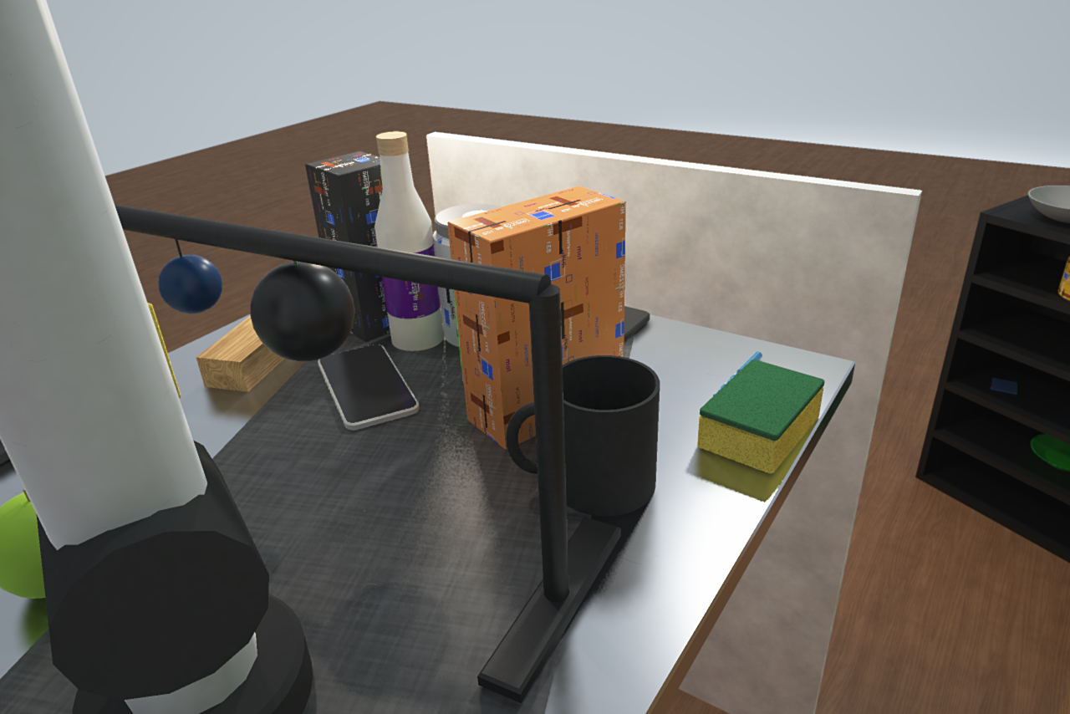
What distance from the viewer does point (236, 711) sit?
0.43 metres

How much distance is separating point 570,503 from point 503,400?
0.356ft

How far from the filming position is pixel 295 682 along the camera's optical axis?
45.1cm

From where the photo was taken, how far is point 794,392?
2.242ft

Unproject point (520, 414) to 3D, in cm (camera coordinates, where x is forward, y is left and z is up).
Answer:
(59.8, 1.1, -4.4)

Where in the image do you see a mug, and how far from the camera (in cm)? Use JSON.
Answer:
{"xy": [603, 437], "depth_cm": 57.3}

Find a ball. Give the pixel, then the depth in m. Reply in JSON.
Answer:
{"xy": [302, 311], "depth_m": 0.484}

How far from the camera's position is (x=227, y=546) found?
379 mm

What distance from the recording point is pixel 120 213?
1.804ft

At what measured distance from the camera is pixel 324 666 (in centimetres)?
49.6

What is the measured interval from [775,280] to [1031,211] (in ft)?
3.14

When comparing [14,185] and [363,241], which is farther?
[363,241]

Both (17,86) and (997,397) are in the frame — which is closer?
(17,86)

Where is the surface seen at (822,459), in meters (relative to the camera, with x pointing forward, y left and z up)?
(1.042, -0.388, -0.138)

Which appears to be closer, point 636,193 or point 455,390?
point 455,390

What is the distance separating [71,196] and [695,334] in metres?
0.68

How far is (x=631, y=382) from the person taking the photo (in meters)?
0.64

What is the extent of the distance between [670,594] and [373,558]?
0.721ft

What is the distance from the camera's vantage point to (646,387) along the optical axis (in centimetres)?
62.3
